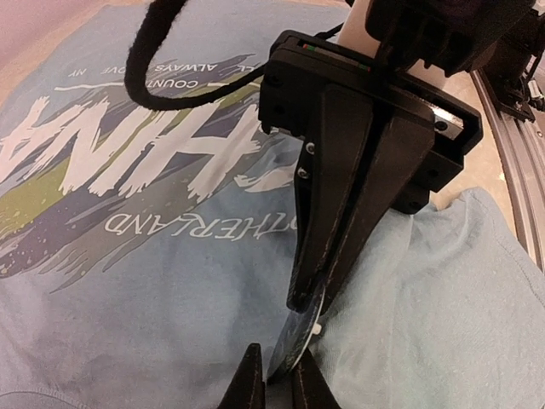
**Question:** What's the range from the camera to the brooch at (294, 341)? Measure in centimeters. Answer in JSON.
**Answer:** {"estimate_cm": 8.8}

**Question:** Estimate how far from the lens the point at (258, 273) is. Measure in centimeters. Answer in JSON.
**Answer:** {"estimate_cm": 16.1}

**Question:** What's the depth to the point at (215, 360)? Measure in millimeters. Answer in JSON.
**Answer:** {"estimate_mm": 134}

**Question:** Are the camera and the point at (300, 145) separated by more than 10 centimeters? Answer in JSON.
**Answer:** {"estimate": true}

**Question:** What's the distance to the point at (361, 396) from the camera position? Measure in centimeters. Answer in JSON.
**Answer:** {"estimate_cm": 12.3}

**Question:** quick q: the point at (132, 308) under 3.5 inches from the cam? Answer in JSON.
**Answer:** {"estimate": false}

